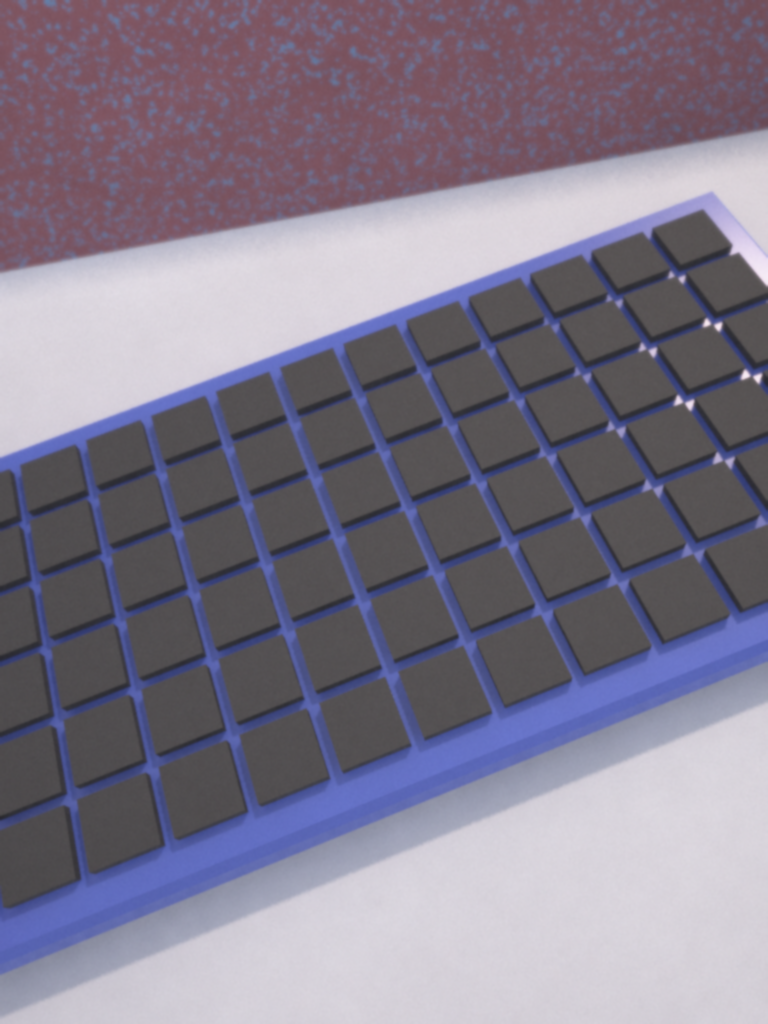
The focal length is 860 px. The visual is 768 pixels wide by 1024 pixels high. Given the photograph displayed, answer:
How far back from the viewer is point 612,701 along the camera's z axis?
0.186 meters

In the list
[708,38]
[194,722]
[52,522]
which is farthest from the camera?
[708,38]

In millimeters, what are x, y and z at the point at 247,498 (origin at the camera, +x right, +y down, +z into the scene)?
(-36, -4, 224)

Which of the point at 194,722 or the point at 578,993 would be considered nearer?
the point at 578,993

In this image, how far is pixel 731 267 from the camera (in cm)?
23.5

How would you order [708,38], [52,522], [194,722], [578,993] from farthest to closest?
[708,38] > [52,522] > [194,722] > [578,993]

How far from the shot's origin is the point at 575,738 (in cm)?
19.4

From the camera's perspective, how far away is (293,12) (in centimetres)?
35.0

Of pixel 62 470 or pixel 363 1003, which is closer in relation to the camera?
pixel 363 1003

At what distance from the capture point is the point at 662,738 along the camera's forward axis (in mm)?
195

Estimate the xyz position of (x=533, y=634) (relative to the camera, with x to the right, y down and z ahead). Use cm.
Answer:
(3.4, 2.8, 19.3)

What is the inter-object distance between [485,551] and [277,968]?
10.3 cm

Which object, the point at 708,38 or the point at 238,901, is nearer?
the point at 238,901

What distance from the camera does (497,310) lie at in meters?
0.239

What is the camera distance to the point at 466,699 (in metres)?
0.188

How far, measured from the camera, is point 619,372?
223 mm

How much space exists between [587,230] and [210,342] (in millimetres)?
124

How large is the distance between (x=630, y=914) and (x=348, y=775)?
0.065 meters

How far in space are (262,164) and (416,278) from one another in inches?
7.16

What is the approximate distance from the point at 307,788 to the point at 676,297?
15.9 cm

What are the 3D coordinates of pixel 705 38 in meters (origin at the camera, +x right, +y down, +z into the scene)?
(0.143, -0.210, 0.380)

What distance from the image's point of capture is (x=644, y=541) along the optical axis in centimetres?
20.0

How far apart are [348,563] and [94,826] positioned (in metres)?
0.081
